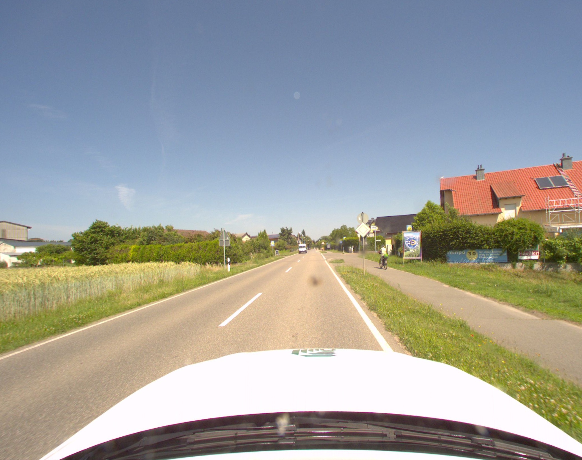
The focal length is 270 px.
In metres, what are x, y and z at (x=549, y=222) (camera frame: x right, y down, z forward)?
(24.12, -0.67, 23.81)

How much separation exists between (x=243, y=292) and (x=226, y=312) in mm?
3134

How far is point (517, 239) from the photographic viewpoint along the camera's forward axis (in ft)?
56.9

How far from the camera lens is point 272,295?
875cm

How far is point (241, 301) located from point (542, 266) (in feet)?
67.7

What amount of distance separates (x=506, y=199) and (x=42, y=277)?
3396 centimetres

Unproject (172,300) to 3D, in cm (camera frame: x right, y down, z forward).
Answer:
(-380, 228, 901)

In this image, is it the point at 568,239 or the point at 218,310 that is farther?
the point at 568,239

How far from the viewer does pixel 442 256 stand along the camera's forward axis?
2026 cm

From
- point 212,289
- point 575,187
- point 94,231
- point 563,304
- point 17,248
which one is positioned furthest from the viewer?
point 17,248

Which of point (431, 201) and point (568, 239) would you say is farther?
point (431, 201)

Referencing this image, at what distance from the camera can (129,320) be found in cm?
646

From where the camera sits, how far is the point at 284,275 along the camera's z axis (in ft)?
49.3

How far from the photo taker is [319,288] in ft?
32.9

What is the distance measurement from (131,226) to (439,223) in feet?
147

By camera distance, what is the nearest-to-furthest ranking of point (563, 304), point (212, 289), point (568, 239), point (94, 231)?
point (563, 304) → point (212, 289) → point (568, 239) → point (94, 231)

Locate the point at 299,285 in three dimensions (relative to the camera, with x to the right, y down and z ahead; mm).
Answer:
(351, 2228, 10843)

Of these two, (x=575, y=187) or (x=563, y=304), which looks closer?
(x=563, y=304)

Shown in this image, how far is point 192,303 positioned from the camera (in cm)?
822

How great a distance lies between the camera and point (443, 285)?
1188cm

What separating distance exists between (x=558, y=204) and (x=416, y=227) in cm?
1284

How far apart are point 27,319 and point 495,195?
35.5 meters

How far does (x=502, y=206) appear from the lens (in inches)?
1024
